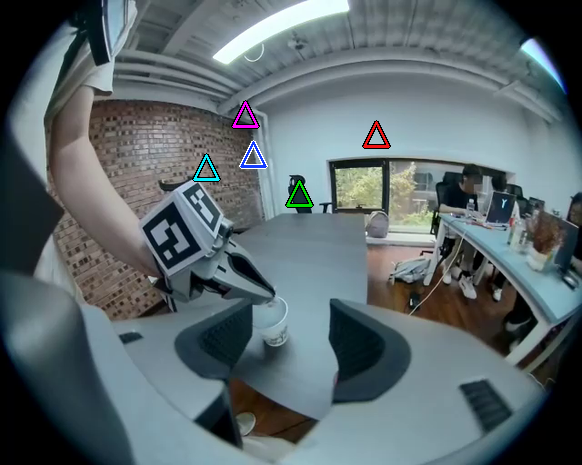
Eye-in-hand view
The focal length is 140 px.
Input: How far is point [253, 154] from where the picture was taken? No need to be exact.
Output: 8 ft
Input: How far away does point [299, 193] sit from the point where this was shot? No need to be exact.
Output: 6 ft
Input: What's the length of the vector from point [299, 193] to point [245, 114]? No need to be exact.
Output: 5 ft
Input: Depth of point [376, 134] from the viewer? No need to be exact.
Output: 5 ft
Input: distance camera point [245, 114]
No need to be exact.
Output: 6 ft
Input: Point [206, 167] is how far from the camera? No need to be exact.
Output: 5 ft
